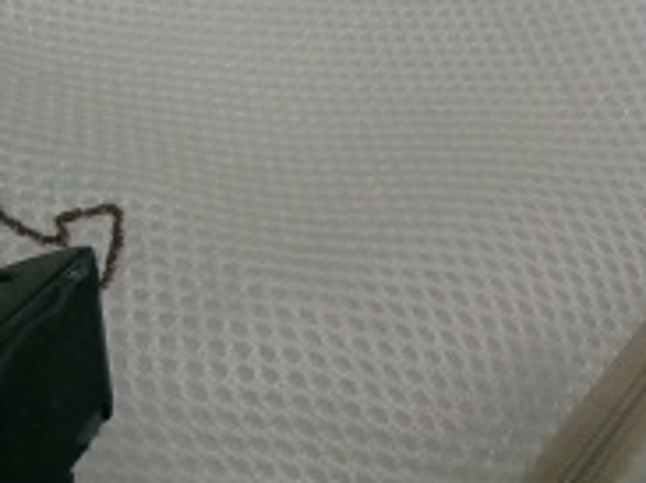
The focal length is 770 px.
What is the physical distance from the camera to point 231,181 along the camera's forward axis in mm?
161

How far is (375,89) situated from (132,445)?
9.0cm

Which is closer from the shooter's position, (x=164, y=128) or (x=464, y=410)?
(x=464, y=410)

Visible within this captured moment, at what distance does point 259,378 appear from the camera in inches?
5.48

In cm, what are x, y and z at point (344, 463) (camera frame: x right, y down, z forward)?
(0.4, 3.8, 13.3)

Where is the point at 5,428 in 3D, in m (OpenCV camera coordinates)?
(-0.029, 0.017, 0.075)

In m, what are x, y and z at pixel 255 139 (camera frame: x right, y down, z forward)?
(-0.014, -0.022, 0.168)

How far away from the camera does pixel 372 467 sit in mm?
133

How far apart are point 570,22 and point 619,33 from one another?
1.2 cm

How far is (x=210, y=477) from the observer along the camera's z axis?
0.436 feet

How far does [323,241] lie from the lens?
0.153 meters

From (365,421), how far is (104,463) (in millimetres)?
45

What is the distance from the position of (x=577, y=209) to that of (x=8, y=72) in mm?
126

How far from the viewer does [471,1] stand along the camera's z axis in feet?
0.597

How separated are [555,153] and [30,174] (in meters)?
0.108

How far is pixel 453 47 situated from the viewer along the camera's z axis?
0.578 feet

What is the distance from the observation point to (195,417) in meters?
0.137

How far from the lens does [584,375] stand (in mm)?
140

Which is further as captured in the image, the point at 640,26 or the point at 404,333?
the point at 640,26

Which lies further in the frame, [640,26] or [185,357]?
[640,26]

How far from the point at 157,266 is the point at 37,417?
7.2cm
